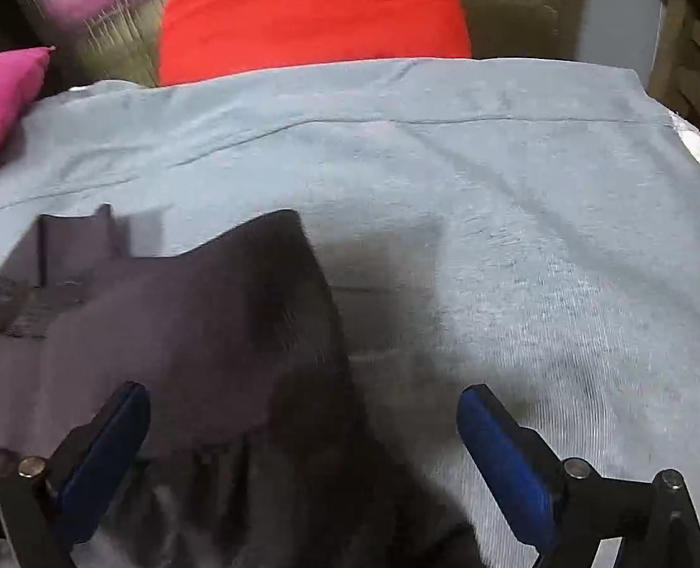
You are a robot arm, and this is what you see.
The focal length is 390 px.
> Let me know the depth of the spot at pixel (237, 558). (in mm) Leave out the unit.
103
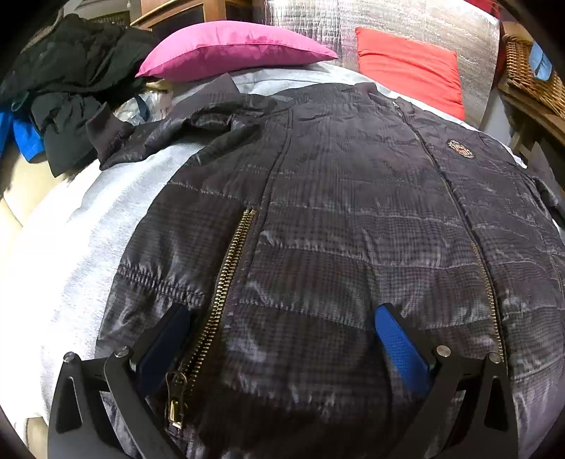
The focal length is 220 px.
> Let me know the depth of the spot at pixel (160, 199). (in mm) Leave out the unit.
146
